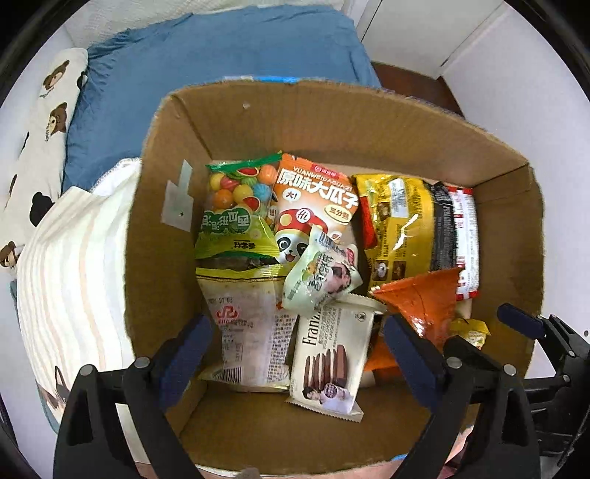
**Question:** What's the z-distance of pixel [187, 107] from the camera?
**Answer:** 0.110 m.

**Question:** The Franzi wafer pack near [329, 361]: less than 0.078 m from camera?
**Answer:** No.

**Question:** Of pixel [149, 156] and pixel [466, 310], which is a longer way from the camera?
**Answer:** Pixel [466, 310].

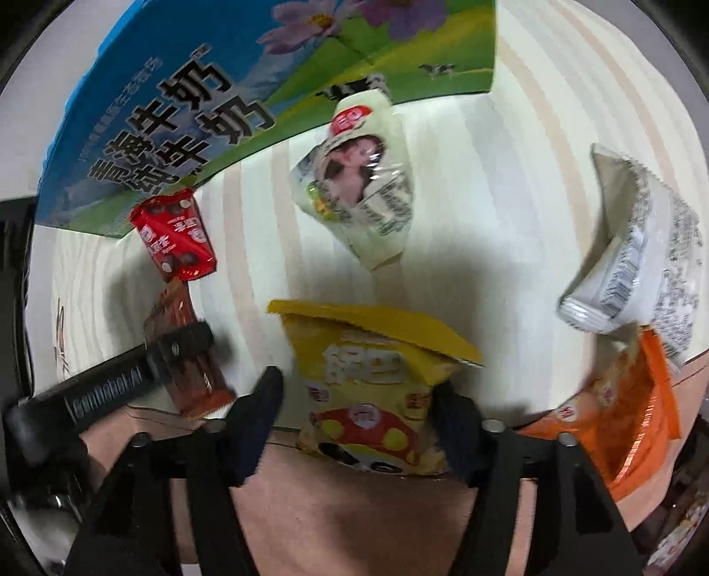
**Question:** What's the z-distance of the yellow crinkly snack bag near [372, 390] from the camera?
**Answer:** 0.096 m.

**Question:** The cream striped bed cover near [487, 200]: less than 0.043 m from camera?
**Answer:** No.

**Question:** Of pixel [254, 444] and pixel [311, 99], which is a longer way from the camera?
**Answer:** Pixel [311, 99].

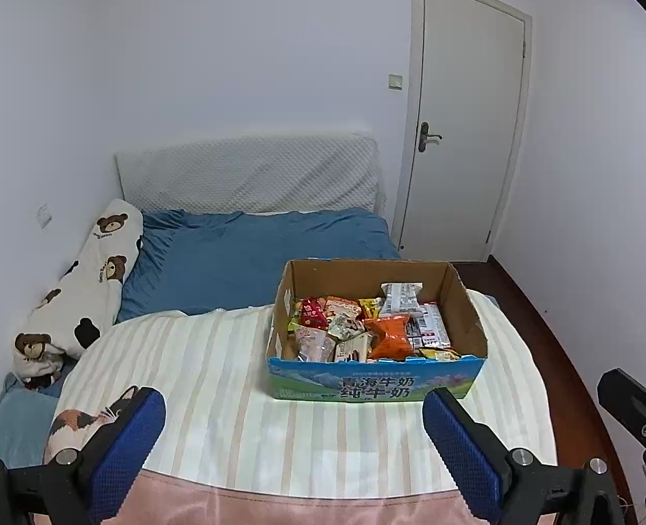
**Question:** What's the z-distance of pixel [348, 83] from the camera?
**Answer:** 1.575 m.

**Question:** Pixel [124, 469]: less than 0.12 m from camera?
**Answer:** Yes.

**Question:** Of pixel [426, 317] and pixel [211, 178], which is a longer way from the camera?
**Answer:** Pixel [211, 178].

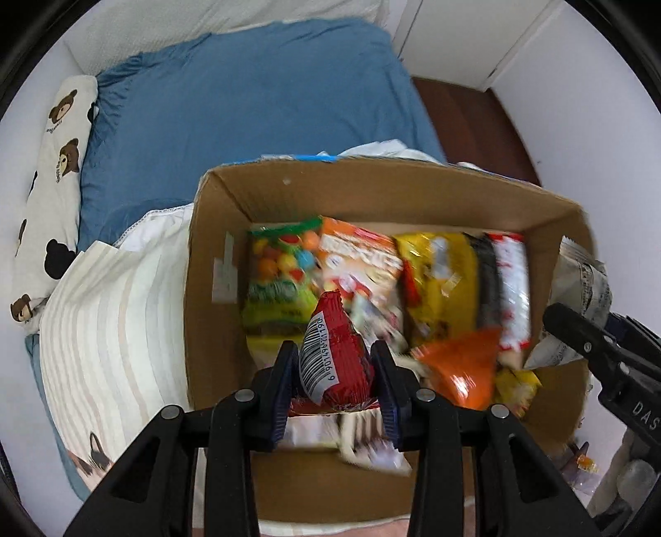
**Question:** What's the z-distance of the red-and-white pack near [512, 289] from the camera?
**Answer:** 0.213 m.

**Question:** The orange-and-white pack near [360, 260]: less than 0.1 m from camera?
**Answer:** No.

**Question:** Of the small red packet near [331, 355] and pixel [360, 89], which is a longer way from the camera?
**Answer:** Pixel [360, 89].

